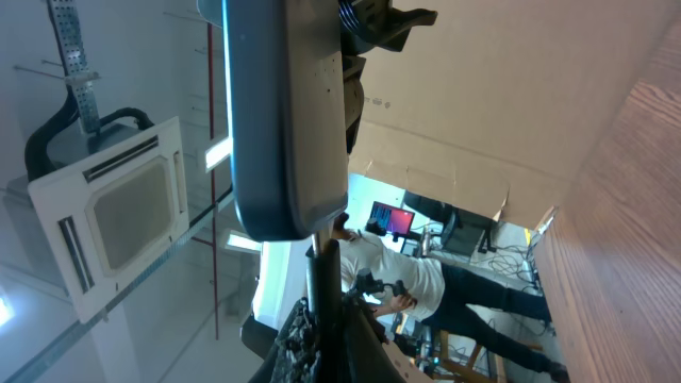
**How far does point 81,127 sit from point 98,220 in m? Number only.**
0.54

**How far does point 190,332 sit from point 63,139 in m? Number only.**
3.11

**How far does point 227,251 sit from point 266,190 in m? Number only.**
4.43

